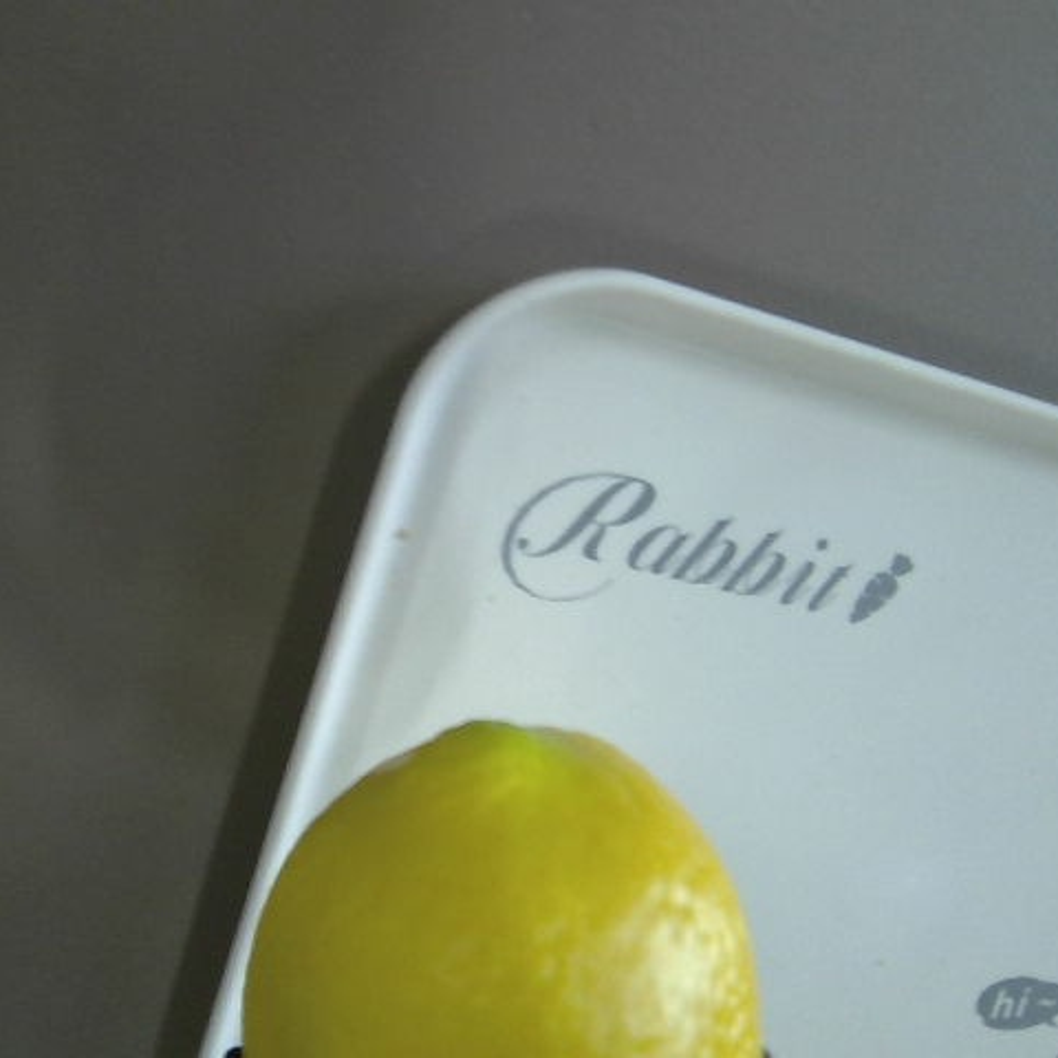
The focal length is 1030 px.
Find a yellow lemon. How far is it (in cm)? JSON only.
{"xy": [505, 893], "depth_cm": 11.5}
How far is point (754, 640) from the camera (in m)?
0.21
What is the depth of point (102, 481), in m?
0.18
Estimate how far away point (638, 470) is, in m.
0.20
